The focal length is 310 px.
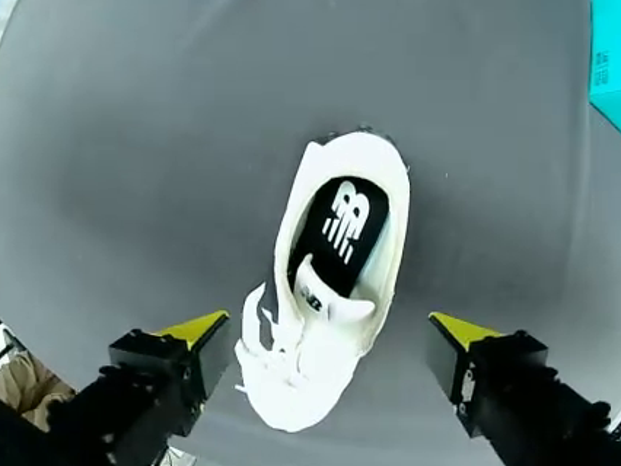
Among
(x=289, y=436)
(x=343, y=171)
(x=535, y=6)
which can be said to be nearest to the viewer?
(x=343, y=171)

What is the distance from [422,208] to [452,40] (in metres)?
0.169

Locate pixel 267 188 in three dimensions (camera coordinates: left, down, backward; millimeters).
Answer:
(38, -39, -266)

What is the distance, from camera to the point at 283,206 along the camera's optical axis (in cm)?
26.8

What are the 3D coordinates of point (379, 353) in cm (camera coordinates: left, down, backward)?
(-7.0, 12.7, -29.8)

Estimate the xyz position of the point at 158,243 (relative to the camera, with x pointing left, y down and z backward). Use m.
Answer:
(0.154, 0.014, -0.283)

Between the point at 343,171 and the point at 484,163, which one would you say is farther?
the point at 484,163

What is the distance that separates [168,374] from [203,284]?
0.761 ft

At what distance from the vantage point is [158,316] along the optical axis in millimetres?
302

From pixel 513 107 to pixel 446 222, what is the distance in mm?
139

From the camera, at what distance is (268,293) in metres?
0.287

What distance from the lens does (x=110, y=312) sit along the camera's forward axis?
30.7 cm

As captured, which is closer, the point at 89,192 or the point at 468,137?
the point at 468,137

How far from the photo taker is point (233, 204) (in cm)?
27.0

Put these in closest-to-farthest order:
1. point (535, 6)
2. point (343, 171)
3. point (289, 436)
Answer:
1. point (343, 171)
2. point (535, 6)
3. point (289, 436)

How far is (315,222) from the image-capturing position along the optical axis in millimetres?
219

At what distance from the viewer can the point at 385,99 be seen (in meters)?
0.244

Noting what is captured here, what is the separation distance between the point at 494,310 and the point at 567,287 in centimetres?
11.6

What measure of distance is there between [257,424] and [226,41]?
0.429m

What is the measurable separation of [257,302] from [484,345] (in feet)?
0.773

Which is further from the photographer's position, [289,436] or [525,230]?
[289,436]

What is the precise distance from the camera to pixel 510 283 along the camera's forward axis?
276 millimetres

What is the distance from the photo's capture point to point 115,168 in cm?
26.9
